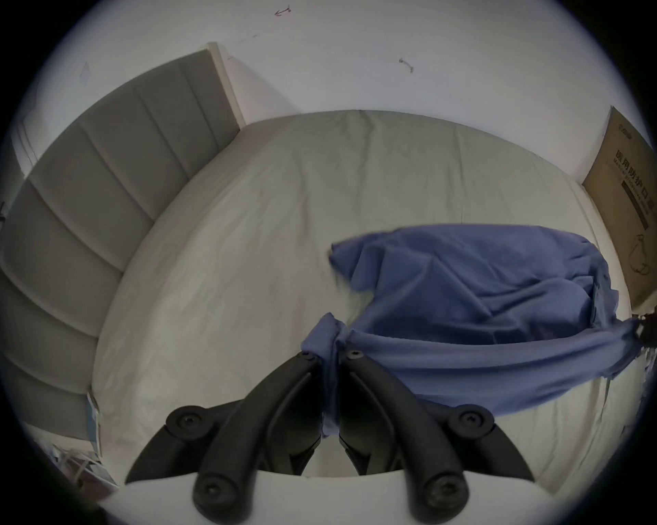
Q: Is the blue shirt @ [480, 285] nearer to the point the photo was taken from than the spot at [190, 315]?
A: Yes
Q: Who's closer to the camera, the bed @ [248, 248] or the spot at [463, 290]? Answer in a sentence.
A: That would be the spot at [463, 290].
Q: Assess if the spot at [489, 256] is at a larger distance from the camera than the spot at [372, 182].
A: No
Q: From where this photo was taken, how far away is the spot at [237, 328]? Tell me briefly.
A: Close to 18.9 centimetres.
